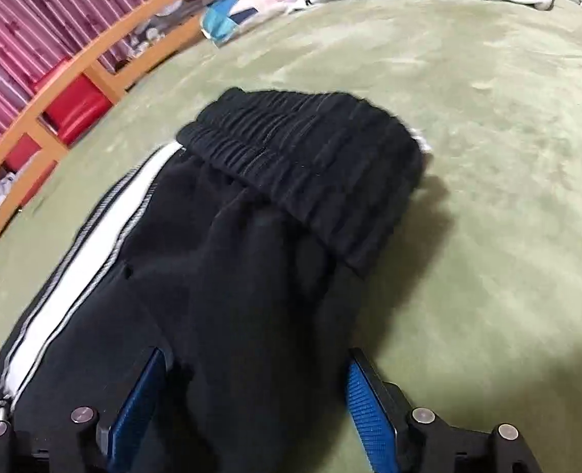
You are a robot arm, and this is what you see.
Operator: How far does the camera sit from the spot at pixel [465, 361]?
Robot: I'd say 9.2 cm.
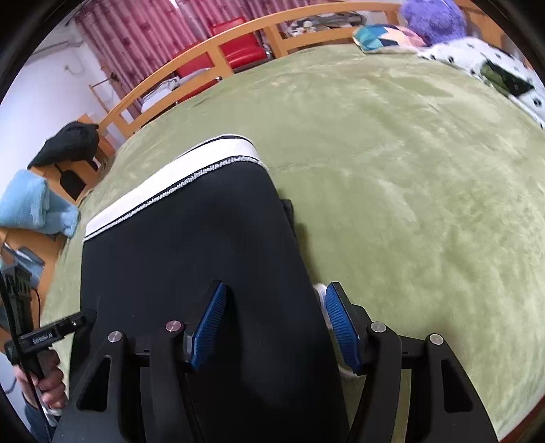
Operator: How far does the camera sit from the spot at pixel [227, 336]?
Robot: I'd say 9.9 cm.
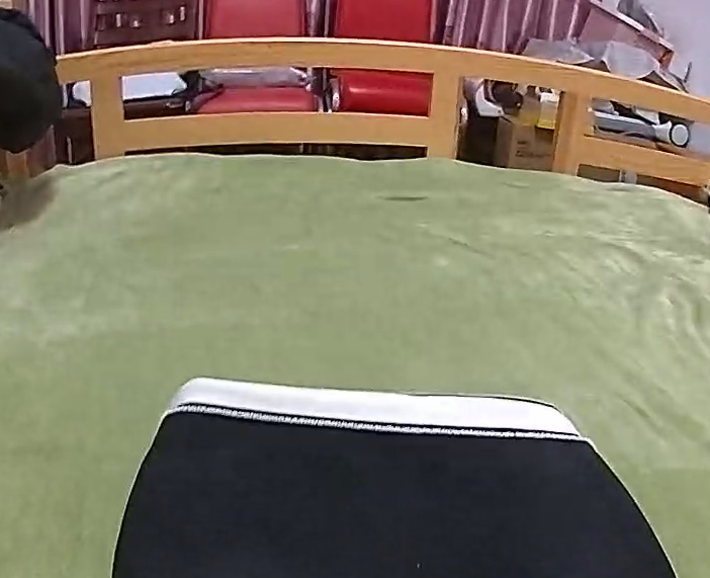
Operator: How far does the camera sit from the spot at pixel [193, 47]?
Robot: I'd say 109.3 cm.
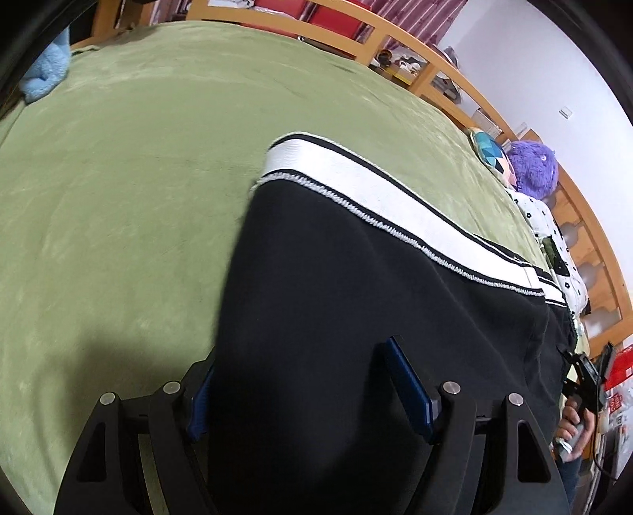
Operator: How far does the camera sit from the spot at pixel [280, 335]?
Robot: I'd say 10.0 cm.
